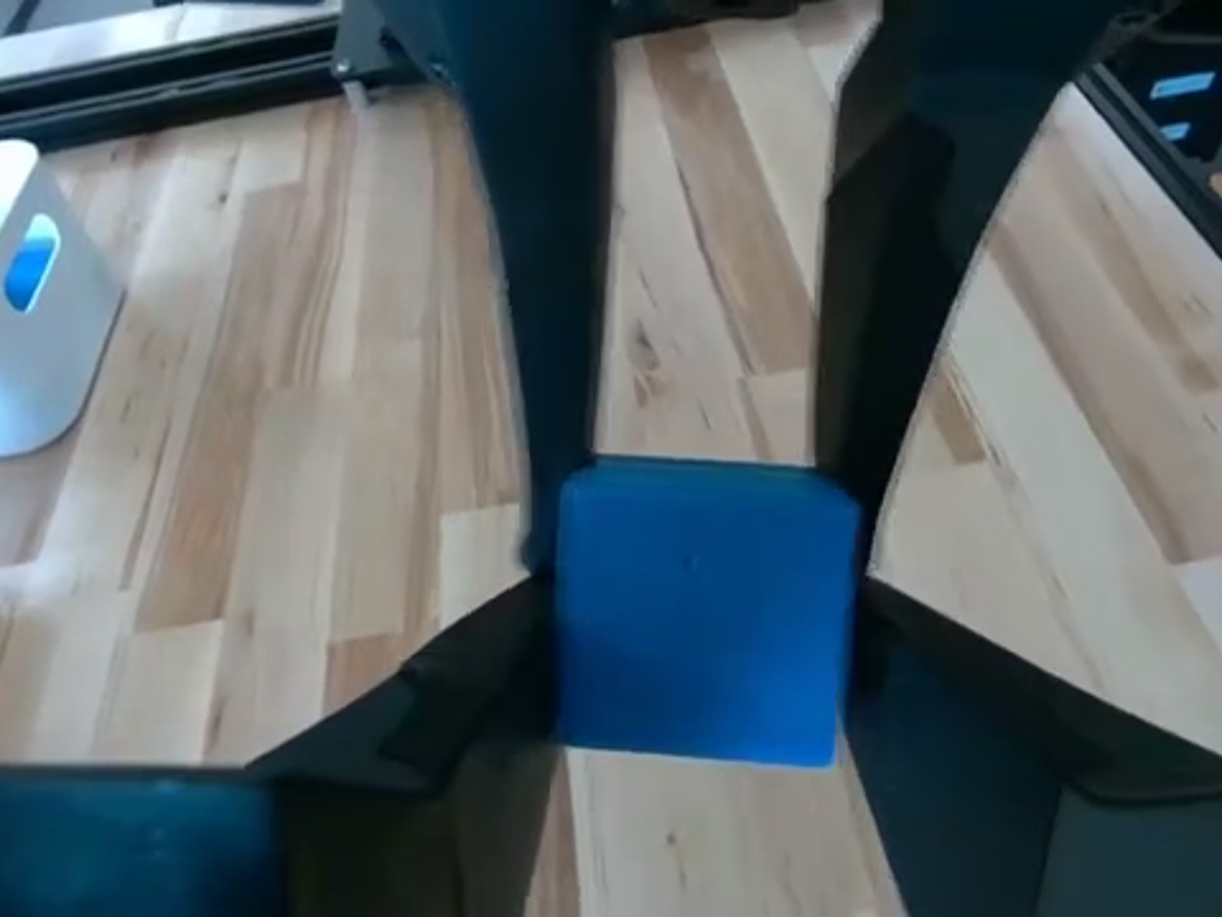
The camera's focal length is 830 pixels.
What would you say the width of the blue block at x=709, y=546 is? In mm, please. Format: JSON

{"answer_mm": 32}

